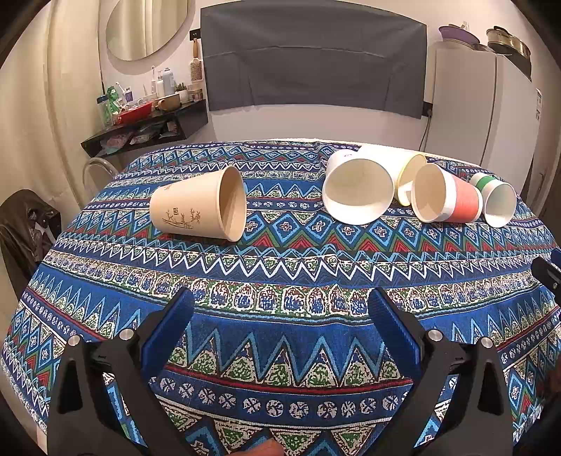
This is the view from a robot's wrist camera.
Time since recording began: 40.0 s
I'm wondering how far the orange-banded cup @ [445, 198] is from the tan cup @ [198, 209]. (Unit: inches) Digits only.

9.7

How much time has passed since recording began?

40.0 s

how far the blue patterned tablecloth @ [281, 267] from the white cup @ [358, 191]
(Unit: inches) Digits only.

4.7

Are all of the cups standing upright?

No, they are on their sides.

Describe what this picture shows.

Several cups lie on their sides on a patterned table, with black gripper fingers in the foreground and a mirror and a dark panel by the far wall.

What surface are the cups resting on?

They are on a table covered with a blue patterned cloth.

